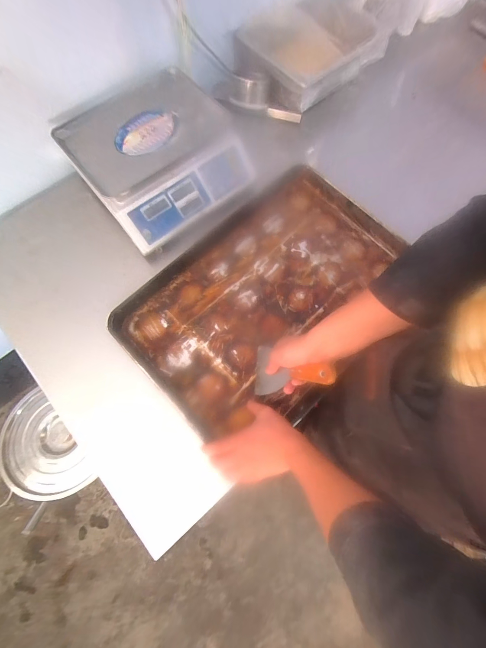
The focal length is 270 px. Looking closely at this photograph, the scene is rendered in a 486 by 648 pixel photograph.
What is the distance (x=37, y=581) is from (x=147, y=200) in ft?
5.241

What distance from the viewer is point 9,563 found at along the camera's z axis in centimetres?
116.7

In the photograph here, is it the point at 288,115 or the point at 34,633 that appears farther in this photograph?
the point at 34,633

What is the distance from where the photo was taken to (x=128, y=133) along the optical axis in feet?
2.022

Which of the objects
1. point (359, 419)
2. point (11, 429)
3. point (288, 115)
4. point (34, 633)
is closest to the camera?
point (359, 419)

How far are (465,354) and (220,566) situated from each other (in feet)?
4.782

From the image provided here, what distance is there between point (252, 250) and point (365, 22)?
0.827m

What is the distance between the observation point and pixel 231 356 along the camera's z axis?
0.582m

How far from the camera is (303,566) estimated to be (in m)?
1.212

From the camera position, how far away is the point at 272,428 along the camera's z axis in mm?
471

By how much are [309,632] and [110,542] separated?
3.015 feet

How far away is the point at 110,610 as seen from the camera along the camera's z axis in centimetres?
113.1

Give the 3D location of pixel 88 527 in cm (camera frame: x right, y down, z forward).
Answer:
(-67.3, 88.8, 119.5)

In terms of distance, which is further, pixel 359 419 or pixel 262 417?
pixel 262 417

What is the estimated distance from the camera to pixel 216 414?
54.3cm

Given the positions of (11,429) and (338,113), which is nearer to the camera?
(338,113)

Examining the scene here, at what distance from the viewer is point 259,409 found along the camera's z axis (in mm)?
506

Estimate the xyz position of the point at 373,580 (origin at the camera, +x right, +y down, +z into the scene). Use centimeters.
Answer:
(10.3, 20.2, 21.6)

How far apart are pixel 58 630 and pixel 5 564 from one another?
1.131ft

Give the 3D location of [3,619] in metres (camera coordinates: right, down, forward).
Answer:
(-0.979, 1.208, 1.120)

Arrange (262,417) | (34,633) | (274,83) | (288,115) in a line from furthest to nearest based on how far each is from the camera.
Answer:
(34,633), (288,115), (274,83), (262,417)

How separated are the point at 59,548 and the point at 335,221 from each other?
1.657m

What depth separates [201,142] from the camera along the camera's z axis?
610 millimetres
